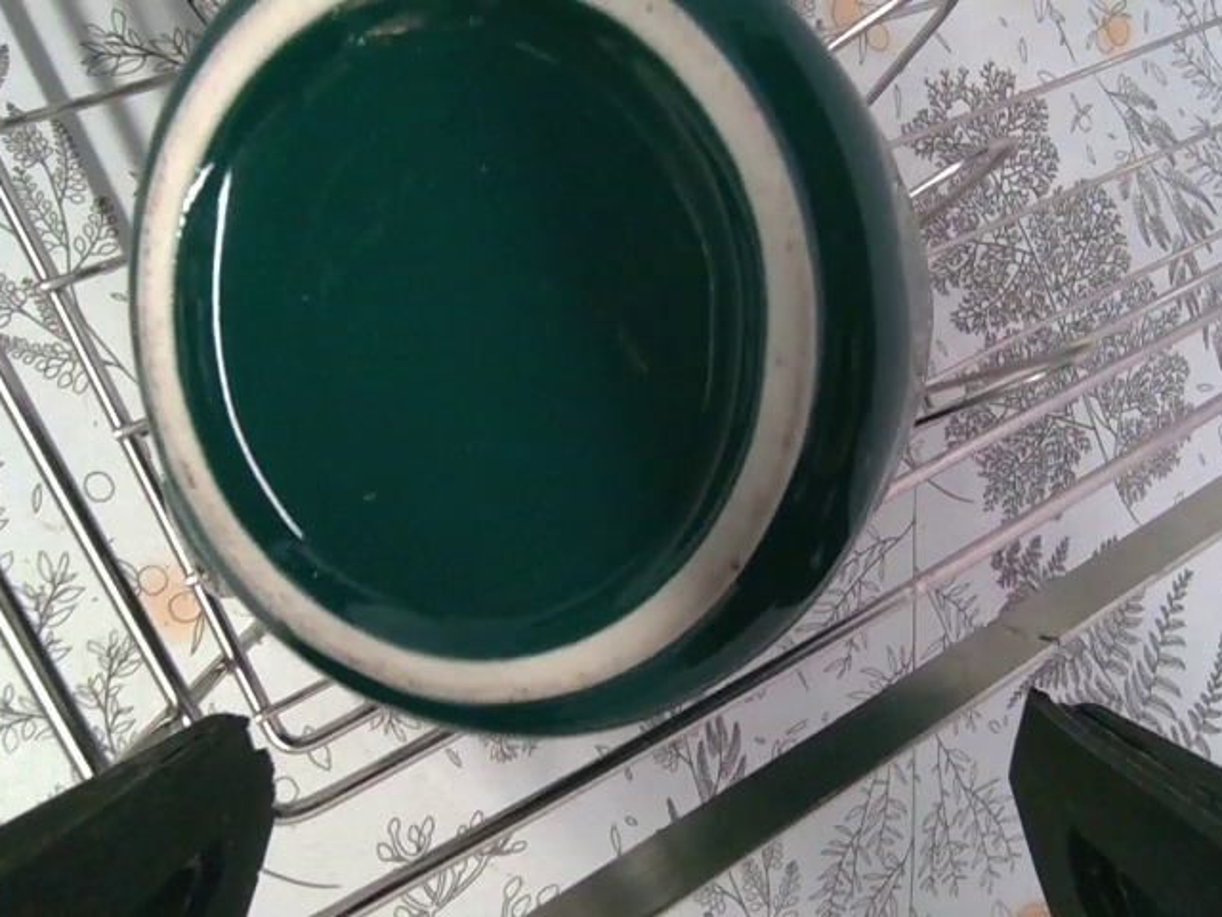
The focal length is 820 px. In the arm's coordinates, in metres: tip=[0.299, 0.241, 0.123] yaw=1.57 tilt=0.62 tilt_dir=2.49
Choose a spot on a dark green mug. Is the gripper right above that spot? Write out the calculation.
Dark green mug: pixel (533, 277)
Where the gripper would land: (482, 621)
Error right in the picture: about -0.019 m, ignoring height (the point only appears right of the landing spot because of the viewpoint)
Error up in the picture: about 0.050 m
Picture right, in the arm's axes = (cos(yaw), sin(yaw)) = (cos(1.57), sin(1.57)) = (0.001, 1.000)
Picture up, in the arm's axes = (-sin(yaw), cos(yaw)) = (-1.000, 0.001)
Move = error right * picture right + error up * picture up = -0.019 * (0.001, 1.000) + 0.050 * (-1.000, 0.001) = (-0.050, -0.019) m
New position = tip + move = (0.299, 0.241) + (-0.050, -0.019) = (0.249, 0.222) m
Length of the move = sqrt((-0.050)^2 + (-0.019)^2) = 0.053 m
Lined up (within 0.02 m)? 0.053 >= 0.02, so no
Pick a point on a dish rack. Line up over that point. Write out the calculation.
Dish rack: pixel (1039, 371)
Where the gripper would land: (482, 621)
Error right in the picture: about 0.177 m
Error up in the picture: about 0.069 m
Picture right, in the arm's axes = (cos(yaw), sin(yaw)) = (cos(1.57), sin(1.57)) = (0.001, 1.000)
Picture up, in the arm's axes = (-sin(yaw), cos(yaw)) = (-1.000, 0.001)
Move = error right * picture right + error up * picture up = 0.177 * (0.001, 1.000) + 0.069 * (-1.000, 0.001) = (-0.069, 0.177) m
New position = tip + move = (0.299, 0.241) + (-0.069, 0.177) = (0.230, 0.418) m
Length of the move = sqrt((-0.069)^2 + 0.177^2) = 0.190 m
Lined up before the move (within 0.02 m)? 0.190 >= 0.02, so no
